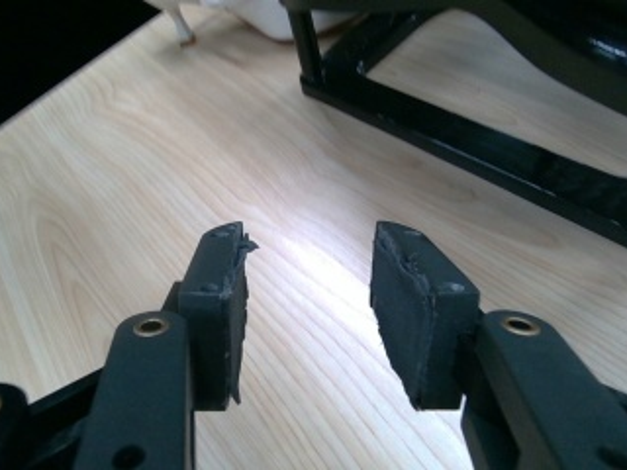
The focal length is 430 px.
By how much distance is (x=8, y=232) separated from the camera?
33.5 cm

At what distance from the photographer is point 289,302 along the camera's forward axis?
0.249 m

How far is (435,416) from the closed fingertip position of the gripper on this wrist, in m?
0.132

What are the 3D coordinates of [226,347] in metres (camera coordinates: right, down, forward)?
(-0.015, 0.020, 0.074)

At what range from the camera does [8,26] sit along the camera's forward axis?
19.15 inches

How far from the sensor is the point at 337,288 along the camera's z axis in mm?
247

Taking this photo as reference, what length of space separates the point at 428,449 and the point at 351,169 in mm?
173

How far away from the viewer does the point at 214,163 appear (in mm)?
325

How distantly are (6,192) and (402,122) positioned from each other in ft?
1.147

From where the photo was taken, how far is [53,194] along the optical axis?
0.348 m

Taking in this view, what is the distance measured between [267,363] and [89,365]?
116 millimetres

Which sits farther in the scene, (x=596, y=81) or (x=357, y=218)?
(x=357, y=218)

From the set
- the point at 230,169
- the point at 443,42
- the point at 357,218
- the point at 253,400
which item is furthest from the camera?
the point at 443,42

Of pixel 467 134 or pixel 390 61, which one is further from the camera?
pixel 390 61

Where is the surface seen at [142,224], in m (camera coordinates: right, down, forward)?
(-0.128, -0.008, 0.307)

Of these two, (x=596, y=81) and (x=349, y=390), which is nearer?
(x=596, y=81)

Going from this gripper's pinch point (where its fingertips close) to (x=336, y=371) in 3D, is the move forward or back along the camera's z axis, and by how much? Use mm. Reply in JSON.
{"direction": "forward", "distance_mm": 110}

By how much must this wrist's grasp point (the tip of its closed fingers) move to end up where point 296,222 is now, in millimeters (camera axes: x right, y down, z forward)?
(-10, -15, 166)

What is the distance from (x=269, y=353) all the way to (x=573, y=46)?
193 mm

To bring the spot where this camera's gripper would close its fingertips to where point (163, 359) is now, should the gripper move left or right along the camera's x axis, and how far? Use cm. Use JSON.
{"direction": "left", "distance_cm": 2.1}

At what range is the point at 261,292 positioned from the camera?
256 millimetres

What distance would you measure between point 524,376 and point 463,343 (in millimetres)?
15

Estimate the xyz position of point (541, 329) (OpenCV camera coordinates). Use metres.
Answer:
(0.036, 0.015, 0.071)

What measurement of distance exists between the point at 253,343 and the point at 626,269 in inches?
7.59

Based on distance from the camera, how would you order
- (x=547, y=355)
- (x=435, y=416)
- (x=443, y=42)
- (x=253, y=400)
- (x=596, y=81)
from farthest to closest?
(x=443, y=42), (x=253, y=400), (x=435, y=416), (x=596, y=81), (x=547, y=355)

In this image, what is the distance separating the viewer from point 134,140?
36.3 cm

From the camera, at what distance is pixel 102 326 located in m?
0.266
